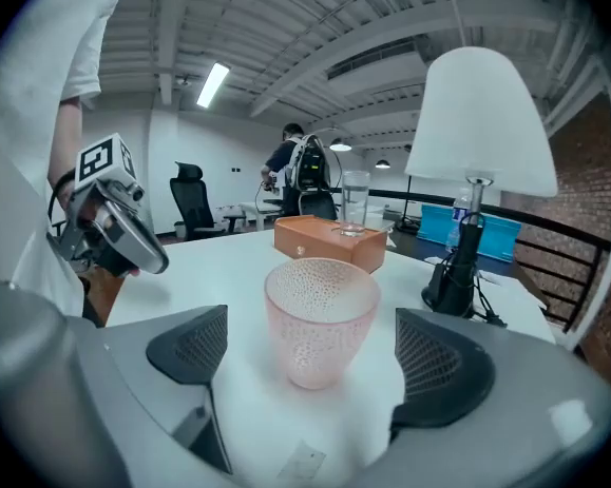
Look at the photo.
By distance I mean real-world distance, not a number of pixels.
distance pixel (288, 273) to pixel (340, 275): 45 millimetres.
pixel (340, 275) depth value: 137 millimetres.
pixel (246, 267) observed depth: 322 millimetres.
camera-to-pixel (171, 147) distance: 2280 millimetres.
farther of pixel (175, 227) and pixel (392, 318): Pixel (175, 227).
pixel (246, 267) / pixel (171, 147) distance: 3757 millimetres.
pixel (288, 273) depth (from camera): 131 millimetres.
